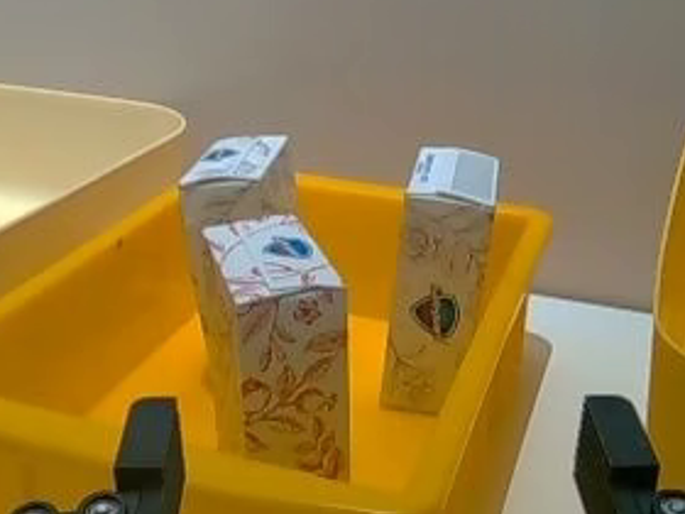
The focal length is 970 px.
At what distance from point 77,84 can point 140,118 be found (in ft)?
0.187

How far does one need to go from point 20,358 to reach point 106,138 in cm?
25.9

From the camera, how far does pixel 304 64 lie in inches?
21.20

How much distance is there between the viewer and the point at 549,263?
53.4cm

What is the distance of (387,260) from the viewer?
0.478 metres

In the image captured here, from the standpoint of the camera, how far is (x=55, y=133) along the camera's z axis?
0.601 meters

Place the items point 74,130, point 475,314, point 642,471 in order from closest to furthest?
point 642,471
point 475,314
point 74,130

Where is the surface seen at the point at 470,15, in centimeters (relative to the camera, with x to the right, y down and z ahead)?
(6.6, -12.5, 49.6)

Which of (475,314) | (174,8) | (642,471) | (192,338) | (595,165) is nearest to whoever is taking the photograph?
(642,471)

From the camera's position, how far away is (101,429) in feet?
0.900

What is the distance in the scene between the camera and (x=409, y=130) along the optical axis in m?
0.532

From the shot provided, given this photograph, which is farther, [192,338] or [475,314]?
[192,338]

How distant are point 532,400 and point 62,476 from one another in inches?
9.09

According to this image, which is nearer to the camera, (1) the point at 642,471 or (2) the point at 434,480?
(1) the point at 642,471

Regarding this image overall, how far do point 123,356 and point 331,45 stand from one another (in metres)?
0.210

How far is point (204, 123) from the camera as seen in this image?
57.5cm

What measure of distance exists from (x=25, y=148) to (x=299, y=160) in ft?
0.610

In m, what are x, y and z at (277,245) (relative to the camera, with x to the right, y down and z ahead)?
(-0.022, -0.004, 0.319)

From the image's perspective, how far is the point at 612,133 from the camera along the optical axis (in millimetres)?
496

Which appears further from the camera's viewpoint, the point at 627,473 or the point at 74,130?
the point at 74,130

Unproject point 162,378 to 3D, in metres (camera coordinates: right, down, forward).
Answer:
(-0.081, 0.055, 0.435)

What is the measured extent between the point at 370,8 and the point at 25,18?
22.6 cm

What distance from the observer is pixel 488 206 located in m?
0.370
